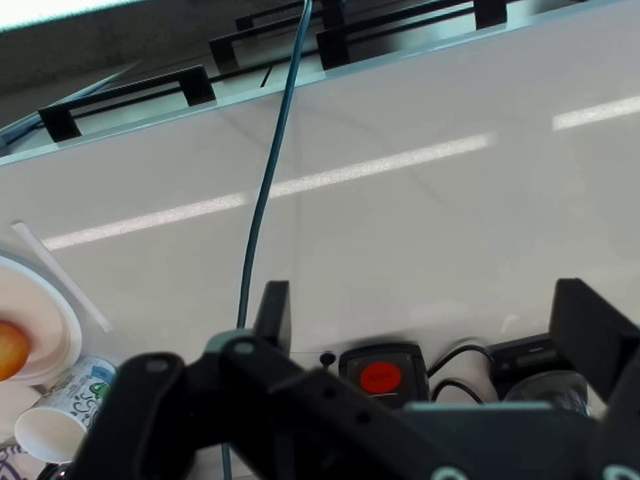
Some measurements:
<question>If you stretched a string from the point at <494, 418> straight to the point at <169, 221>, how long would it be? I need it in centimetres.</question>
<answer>Somewhere around 53 cm.</answer>
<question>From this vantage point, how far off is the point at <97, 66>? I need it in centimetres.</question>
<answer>Depth: 133 cm.</answer>
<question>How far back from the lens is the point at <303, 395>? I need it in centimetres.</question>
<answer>9 cm, roughly.</answer>
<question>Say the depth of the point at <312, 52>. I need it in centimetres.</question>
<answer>It's 55 cm away.</answer>
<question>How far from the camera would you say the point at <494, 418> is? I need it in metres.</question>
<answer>Estimated at 0.09 m.</answer>
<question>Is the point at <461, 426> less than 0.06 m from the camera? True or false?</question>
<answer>false</answer>
